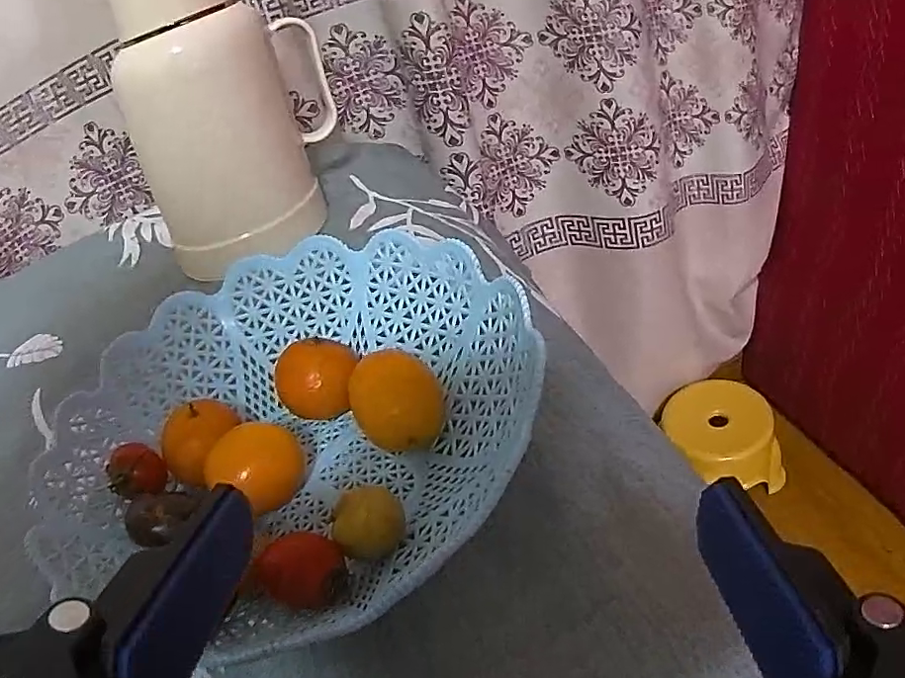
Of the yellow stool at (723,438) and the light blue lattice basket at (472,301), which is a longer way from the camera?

The yellow stool is deeper.

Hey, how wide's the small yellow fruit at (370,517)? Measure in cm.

My estimate is 2.7 cm.

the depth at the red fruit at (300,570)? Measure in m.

It's about 0.175 m away.

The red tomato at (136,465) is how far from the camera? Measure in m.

It's about 0.221 m away.

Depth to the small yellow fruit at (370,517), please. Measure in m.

I'd estimate 0.196 m.

